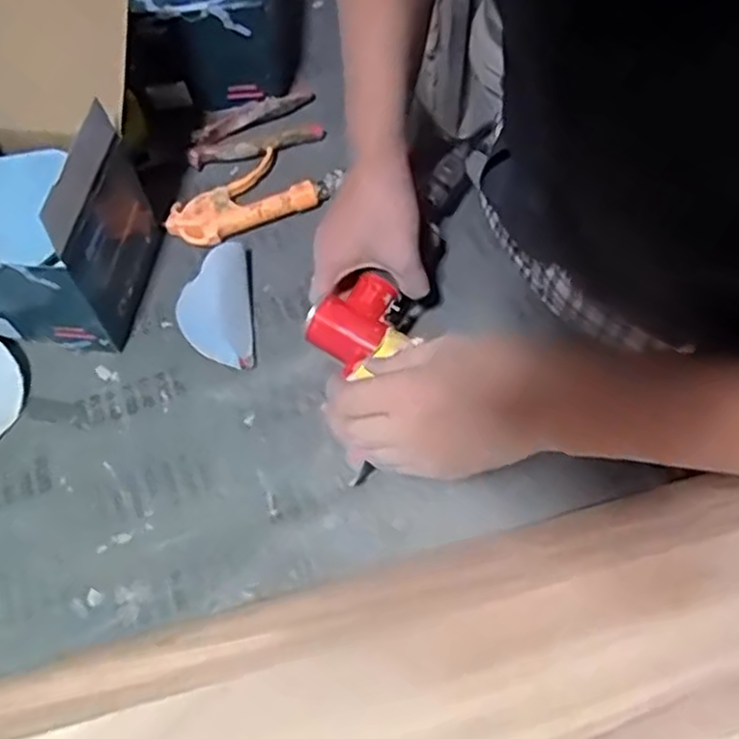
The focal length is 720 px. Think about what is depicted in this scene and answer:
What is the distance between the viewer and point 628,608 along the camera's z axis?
17.94 inches

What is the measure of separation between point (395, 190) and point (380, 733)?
13.67 inches

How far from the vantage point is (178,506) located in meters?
0.521

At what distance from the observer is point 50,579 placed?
1.620 ft

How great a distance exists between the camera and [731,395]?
1.049ft

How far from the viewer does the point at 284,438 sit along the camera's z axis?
0.540 metres

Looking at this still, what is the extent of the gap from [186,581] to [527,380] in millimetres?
279

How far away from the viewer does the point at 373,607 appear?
1.482 feet

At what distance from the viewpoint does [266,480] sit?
0.526 metres

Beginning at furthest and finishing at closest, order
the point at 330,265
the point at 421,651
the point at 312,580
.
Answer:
the point at 330,265
the point at 312,580
the point at 421,651

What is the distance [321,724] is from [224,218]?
1.363ft

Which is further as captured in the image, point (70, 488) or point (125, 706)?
point (70, 488)

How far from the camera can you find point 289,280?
621 mm

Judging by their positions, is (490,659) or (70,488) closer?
(490,659)

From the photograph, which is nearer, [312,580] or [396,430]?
[396,430]

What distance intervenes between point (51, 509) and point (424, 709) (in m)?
0.300

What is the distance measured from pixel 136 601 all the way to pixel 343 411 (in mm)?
214

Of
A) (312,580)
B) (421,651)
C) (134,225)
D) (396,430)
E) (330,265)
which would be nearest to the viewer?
(396,430)

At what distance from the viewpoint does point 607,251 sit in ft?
1.204

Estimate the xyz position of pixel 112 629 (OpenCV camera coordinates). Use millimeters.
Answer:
(-174, 176, 479)

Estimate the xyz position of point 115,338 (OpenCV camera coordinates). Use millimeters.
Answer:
(-207, -25, 584)

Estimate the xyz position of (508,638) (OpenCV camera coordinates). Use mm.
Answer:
(86, 168, 448)

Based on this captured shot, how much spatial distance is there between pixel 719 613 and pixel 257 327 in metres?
0.387
